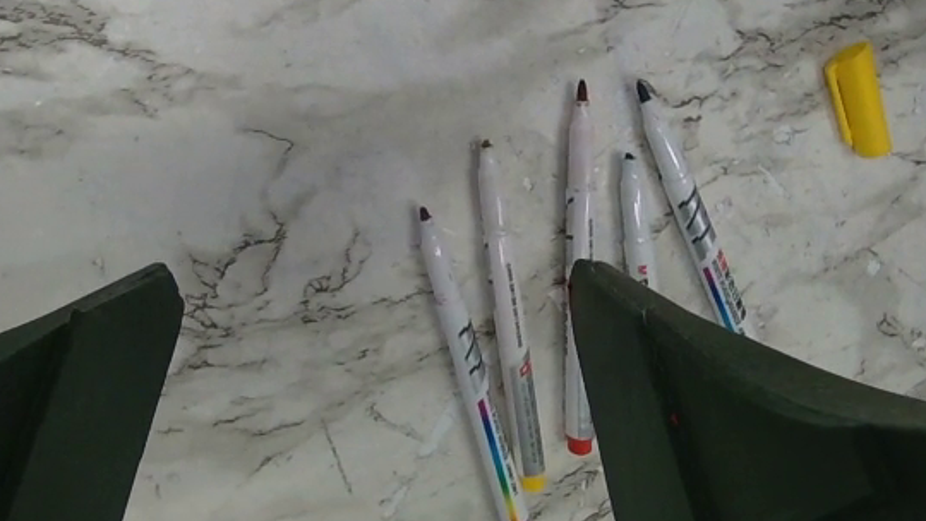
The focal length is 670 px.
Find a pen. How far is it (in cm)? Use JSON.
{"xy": [458, 329], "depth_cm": 22.4}
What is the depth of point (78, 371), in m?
0.10
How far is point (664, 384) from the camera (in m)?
0.10
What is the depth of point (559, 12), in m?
0.22
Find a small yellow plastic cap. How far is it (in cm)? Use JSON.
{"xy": [851, 71], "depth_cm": 23.2}
